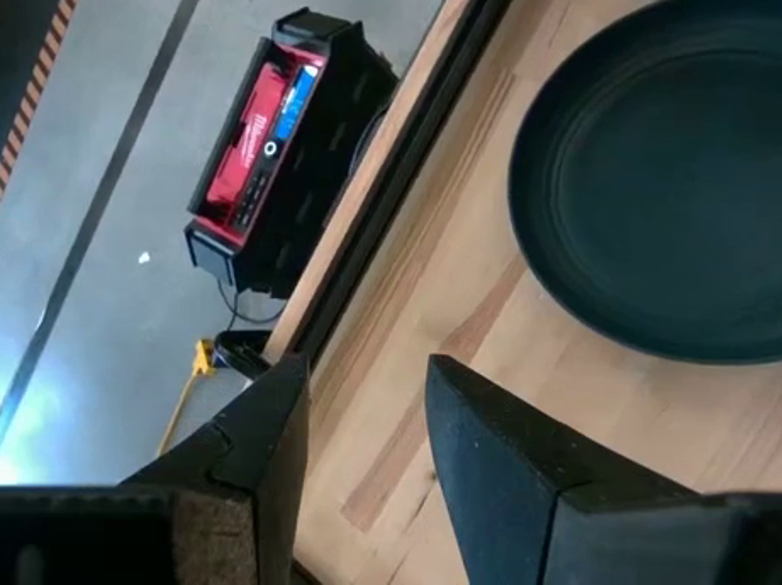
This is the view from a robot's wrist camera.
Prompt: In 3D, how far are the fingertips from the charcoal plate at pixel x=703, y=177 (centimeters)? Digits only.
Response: 28.7

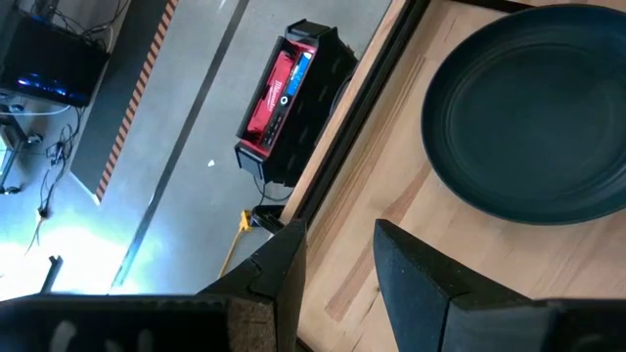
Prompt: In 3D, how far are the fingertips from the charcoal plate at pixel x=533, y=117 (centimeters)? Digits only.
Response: 28.6

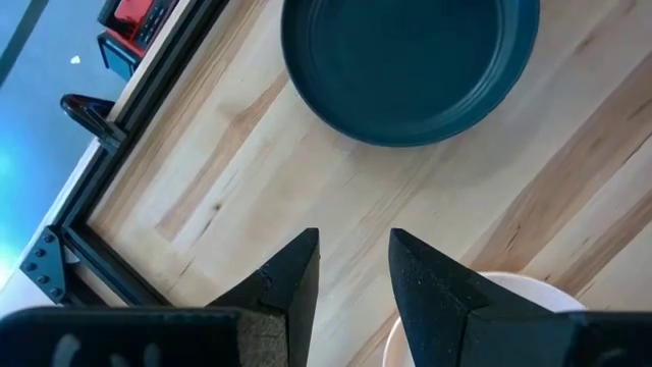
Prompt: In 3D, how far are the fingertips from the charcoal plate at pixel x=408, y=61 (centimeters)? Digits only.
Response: 22.2

